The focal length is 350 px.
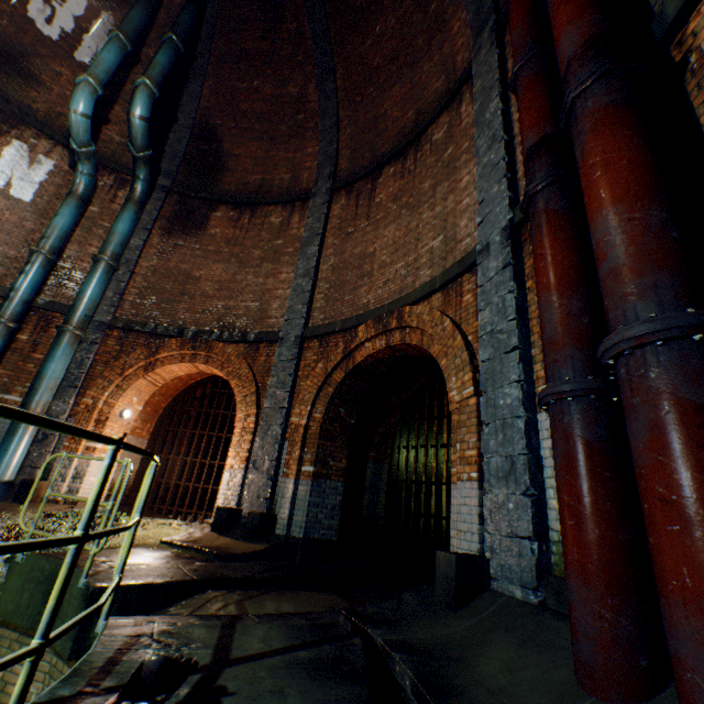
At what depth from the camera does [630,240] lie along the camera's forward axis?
6.71ft

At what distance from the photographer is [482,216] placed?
210 inches

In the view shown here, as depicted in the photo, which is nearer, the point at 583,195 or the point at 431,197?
the point at 583,195

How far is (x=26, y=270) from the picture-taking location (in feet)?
28.5

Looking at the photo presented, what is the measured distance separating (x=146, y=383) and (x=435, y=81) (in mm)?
10852

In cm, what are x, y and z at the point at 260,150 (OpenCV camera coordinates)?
(-320, -704, 1228)

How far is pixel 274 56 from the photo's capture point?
1209 cm

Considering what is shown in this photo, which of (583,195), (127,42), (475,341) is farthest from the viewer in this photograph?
(127,42)

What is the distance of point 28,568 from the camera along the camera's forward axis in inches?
173

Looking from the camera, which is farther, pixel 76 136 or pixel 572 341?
pixel 76 136

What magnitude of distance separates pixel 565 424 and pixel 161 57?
1324 cm

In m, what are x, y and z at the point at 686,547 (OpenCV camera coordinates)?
(1.39, 0.81, 1.47)

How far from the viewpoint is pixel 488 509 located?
147 inches

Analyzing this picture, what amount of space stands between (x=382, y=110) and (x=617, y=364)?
36.6ft

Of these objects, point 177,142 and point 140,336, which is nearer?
point 140,336

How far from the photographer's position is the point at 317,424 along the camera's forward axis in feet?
24.5

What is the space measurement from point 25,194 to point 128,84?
5.12m

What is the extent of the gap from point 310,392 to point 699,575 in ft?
22.1

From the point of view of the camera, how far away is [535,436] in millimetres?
3570

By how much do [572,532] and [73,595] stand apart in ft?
16.4

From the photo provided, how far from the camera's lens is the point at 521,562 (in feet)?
10.5

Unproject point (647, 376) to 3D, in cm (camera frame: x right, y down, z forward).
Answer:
(149, 12, 177)

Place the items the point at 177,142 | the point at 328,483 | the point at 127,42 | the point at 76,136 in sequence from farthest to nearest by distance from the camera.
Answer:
the point at 177,142
the point at 127,42
the point at 76,136
the point at 328,483
